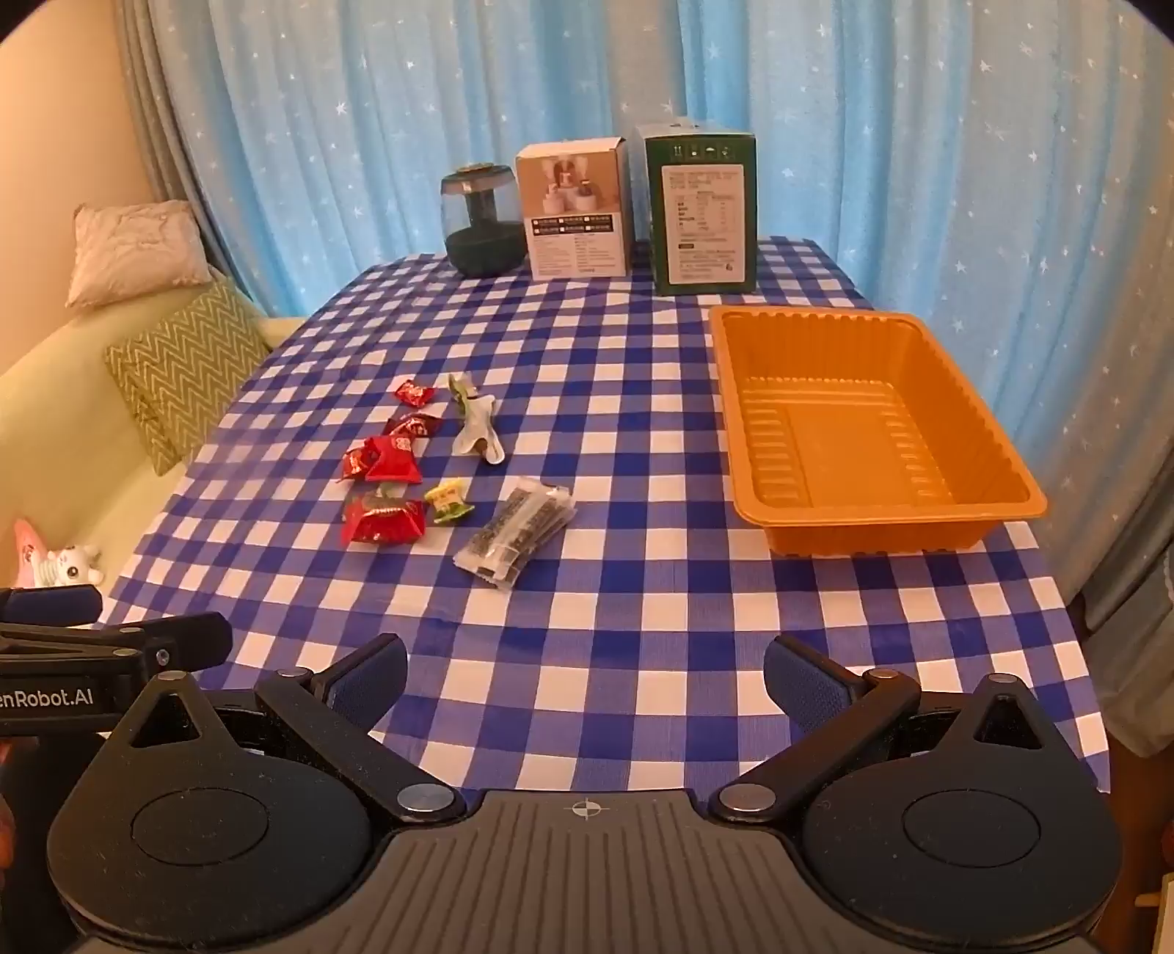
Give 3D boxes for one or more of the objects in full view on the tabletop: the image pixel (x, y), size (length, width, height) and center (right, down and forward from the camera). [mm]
clear plastic snack package: [534, 511]; [83, 43, 21]; [-45, 39, 369] mm

